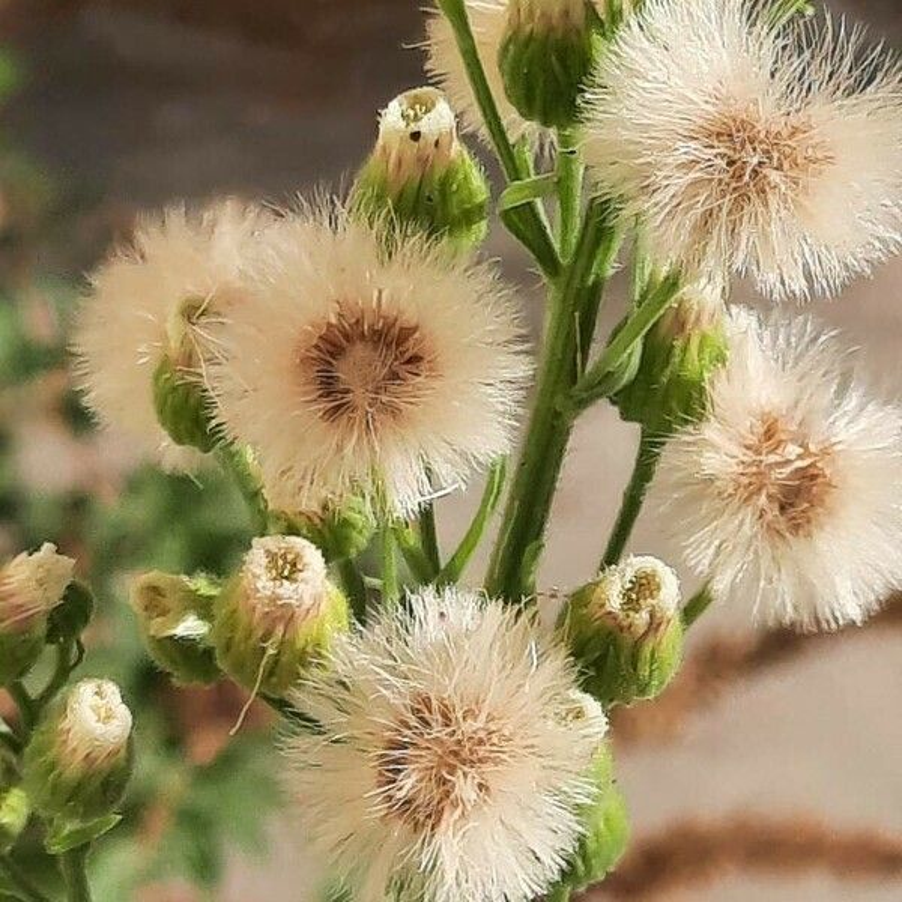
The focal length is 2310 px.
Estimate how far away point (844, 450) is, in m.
0.094
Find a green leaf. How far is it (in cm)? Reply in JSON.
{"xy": [77, 833], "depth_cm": 9.7}
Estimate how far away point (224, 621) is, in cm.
9.0
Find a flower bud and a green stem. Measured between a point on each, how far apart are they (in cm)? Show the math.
Flower bud: pixel (277, 615), depth ≈ 8.8 cm
Green stem: pixel (547, 423), depth ≈ 9.2 cm
Gap in the image plane ≈ 1.3 cm
Depth gap = 9.2 - 8.8 = 0.4 cm
Straight-line distance = sqrt(gap in the image plane^2 + depth gap^2) = sqrt(1.3^2 + 0.4^2) = 1.4 cm
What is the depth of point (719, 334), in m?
0.094
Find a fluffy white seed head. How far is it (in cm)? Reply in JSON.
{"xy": [367, 366], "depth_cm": 8.9}
